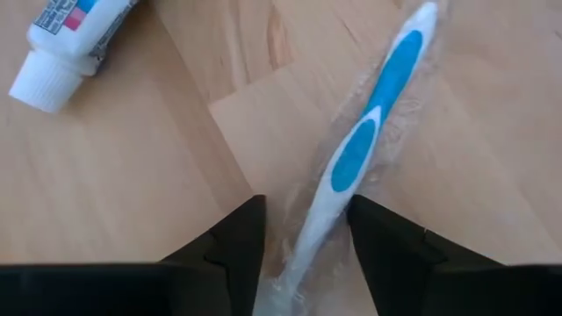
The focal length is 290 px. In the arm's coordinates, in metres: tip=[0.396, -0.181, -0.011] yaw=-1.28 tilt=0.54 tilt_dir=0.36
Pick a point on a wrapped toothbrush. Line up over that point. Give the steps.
Wrapped toothbrush: pixel (356, 153)
Where the gripper would land: (309, 210)
Error right in the image ≈ 0.016 m
Error up in the image ≈ 0.019 m
Image right, in the arm's axes = (cos(yaw), sin(yaw)) = (cos(-1.28), sin(-1.28)) = (0.287, -0.958)
Image up, in the arm's axes = (-sin(yaw), cos(yaw)) = (0.958, 0.287)
Move = error right × image right + error up × image up = 0.016 × (0.287, -0.958) + 0.019 × (0.958, 0.287) = (0.023, -0.010) m
Target = tip + move = (0.396, -0.181) + (0.023, -0.010) = (0.419, -0.191) m
Length of the move = √(0.023² + (-0.010)²) = 0.025 m
Lined up already (within 0.02 m)? 0.025 ≥ 0.02, so no
